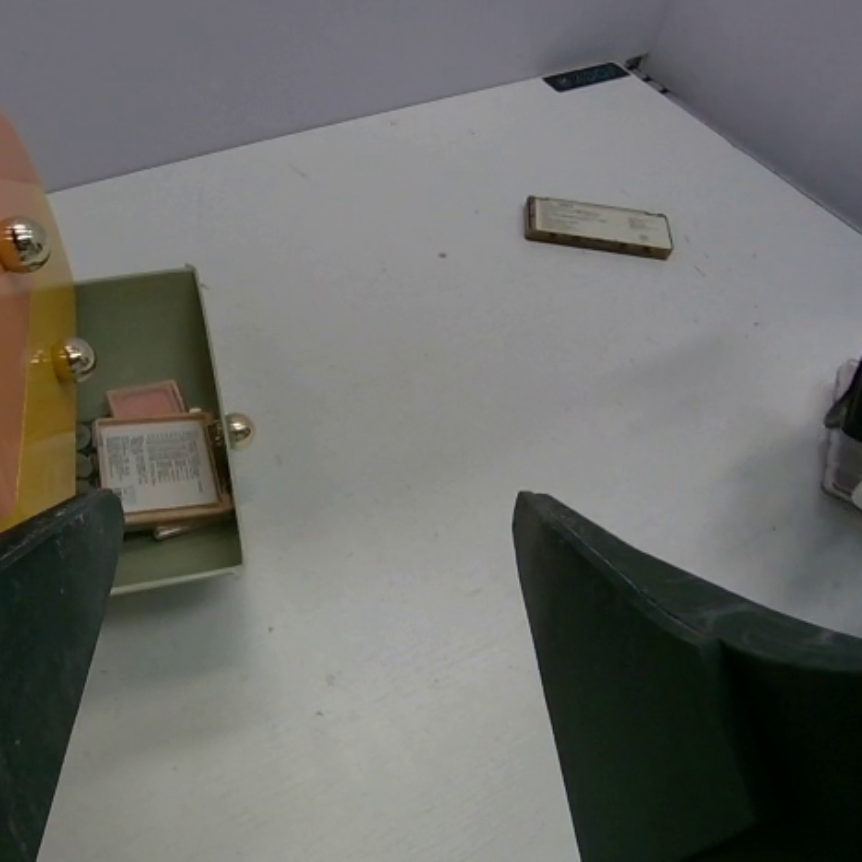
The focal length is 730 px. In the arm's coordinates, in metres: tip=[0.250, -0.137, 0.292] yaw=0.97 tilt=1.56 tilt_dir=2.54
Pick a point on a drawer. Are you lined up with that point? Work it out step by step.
Drawer: at (142, 323)
Where the gripper would land if lowered vertically: (289, 803)
Gap right in the picture ≈ -0.111 m
Gap up in the picture ≈ 0.262 m
Picture right, in the arm's axes = (cos(yaw), sin(yaw)) = (cos(0.97), sin(0.97)) = (0.565, 0.825)
Picture up, in the arm's axes = (-sin(yaw), cos(yaw)) = (-0.825, 0.565)
Move = gap right × picture right + gap up × picture up = -0.111 × (0.565, 0.825) + 0.262 × (-0.825, 0.565) = (-0.279, 0.056) m
Target = tip + move = (0.250, -0.137) + (-0.279, 0.056) = (-0.029, -0.081) m
Distance to move = √((-0.279)² + 0.056²) = 0.285 m
Lined up (within 0.02 m)? 0.285 ≥ 0.02, so no
